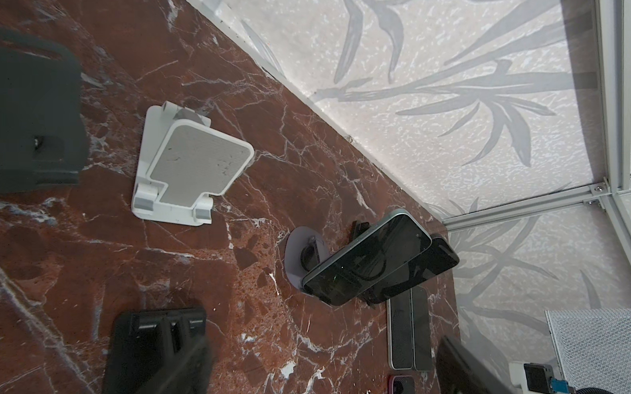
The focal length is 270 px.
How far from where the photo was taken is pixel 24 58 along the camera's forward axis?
0.15m

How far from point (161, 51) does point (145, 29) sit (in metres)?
0.02

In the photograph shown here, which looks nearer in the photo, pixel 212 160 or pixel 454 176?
pixel 212 160

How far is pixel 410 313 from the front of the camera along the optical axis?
1.686 feet

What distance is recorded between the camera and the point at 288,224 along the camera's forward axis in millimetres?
367

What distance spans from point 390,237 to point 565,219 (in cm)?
66.3

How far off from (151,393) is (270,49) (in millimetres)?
453

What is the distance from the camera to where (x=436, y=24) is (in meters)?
0.38

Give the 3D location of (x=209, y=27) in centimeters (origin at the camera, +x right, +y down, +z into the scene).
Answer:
(-13.8, -20.8, 35.9)

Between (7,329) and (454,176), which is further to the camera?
(454,176)

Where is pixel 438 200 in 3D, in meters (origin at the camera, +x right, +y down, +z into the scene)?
(0.355, 0.009, 0.766)

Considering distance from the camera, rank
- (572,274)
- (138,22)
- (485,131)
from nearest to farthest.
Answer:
(138,22) < (485,131) < (572,274)

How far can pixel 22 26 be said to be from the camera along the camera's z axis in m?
0.23

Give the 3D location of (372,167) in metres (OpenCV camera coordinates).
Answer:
(0.124, -0.060, 0.575)

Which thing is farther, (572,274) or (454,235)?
(454,235)

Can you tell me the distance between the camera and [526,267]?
2.216 feet

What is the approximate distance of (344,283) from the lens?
0.32 meters

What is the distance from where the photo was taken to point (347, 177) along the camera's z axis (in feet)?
1.62

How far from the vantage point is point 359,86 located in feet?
1.57

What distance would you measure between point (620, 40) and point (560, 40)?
0.06 metres

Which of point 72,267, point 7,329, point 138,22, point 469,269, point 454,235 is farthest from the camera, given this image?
point 454,235

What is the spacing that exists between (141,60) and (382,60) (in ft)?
1.09

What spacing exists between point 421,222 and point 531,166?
27.2cm
